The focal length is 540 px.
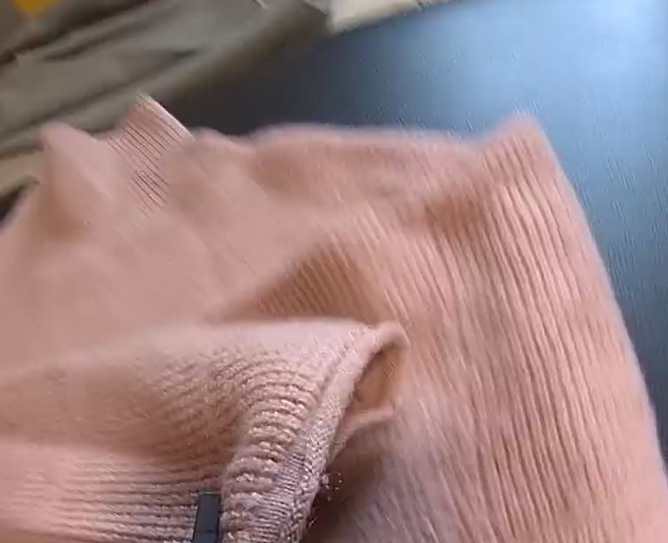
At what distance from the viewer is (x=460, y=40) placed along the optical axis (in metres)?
0.282

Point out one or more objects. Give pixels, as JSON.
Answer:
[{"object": "pink ribbed knit sweater", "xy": [330, 313]}]

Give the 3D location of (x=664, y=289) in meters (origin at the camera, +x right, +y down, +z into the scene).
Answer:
(0.113, 0.001, 0.162)

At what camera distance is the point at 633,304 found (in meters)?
0.162

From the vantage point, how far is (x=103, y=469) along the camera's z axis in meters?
0.151

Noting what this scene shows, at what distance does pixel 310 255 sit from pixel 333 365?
0.216 ft

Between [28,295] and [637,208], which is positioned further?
[28,295]

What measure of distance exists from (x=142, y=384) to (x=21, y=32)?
2.535 ft

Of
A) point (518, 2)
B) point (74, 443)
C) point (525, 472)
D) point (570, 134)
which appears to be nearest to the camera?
point (525, 472)

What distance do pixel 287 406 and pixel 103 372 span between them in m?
0.082

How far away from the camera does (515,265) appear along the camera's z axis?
158mm

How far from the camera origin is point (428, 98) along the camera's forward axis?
0.256 meters

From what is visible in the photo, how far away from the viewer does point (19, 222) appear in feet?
0.924

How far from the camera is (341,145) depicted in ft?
0.759

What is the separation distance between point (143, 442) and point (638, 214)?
0.190 meters

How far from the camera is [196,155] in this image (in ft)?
0.853

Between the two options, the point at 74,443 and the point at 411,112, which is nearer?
the point at 74,443

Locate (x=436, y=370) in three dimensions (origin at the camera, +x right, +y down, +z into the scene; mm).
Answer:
(29, 27, 150)
